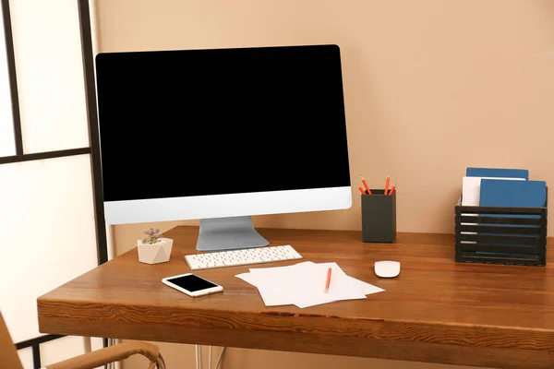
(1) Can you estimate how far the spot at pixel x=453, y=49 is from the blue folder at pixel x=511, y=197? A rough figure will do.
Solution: 0.5 m.
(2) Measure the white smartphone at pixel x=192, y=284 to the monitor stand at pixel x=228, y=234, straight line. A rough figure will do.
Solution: 0.4 m.
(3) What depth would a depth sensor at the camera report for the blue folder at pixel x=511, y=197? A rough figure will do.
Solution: 2.3 m.
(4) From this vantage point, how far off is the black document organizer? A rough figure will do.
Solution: 2.2 m.
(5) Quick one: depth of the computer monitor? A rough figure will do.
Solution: 2.4 m.
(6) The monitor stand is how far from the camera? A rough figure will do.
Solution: 2.5 m.
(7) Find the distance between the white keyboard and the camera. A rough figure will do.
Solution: 2.3 m.
